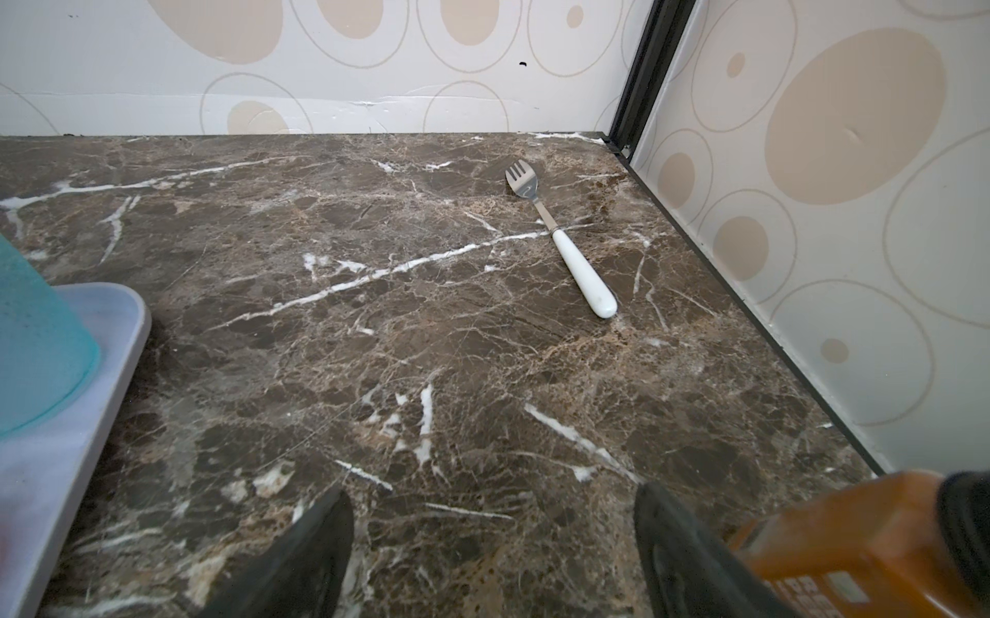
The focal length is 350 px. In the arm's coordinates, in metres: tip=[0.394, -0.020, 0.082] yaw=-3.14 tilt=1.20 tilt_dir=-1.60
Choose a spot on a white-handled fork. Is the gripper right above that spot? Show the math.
White-handled fork: at (563, 240)
Going straight down, the gripper lands at: (476, 553)
Offset right in the picture ~ 0.060 m
Offset up in the picture ~ 0.188 m
Picture right, in the arm's axes = (cos(yaw), sin(yaw)) = (cos(-3.14), sin(-3.14)) = (-1.000, -0.002)
Picture up, in the arm's axes = (-sin(yaw), cos(yaw)) = (0.002, -1.000)
Move = offset right * picture right + offset up * picture up = 0.060 * (-1.000, -0.002) + 0.188 * (0.002, -1.000) = (-0.060, -0.188) m
Target = tip + move = (0.394, -0.020) + (-0.060, -0.188) = (0.334, -0.208) m
Length of the move = sqrt((-0.060)**2 + (-0.188)**2) = 0.197 m
Lined up (within 0.02 m)? 0.197 >= 0.02, so no
